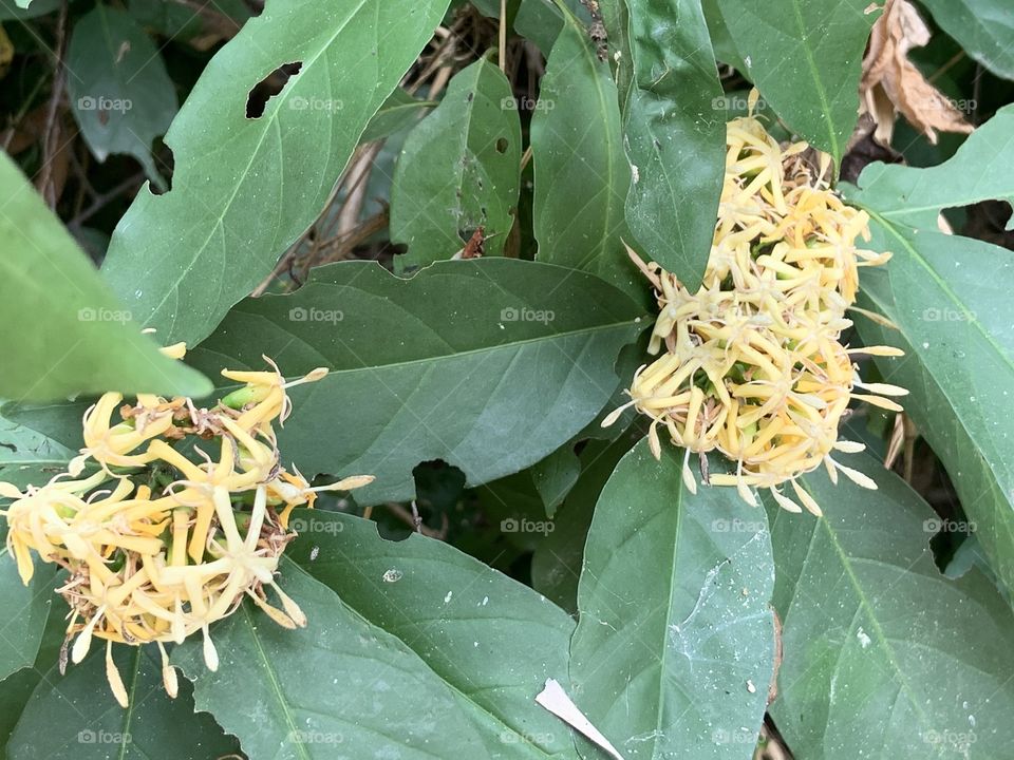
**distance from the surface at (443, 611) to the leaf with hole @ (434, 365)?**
approximately 0.069 metres

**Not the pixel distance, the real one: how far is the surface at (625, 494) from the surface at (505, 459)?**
approximately 0.036 metres

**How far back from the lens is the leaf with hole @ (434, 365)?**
approximately 0.353 metres

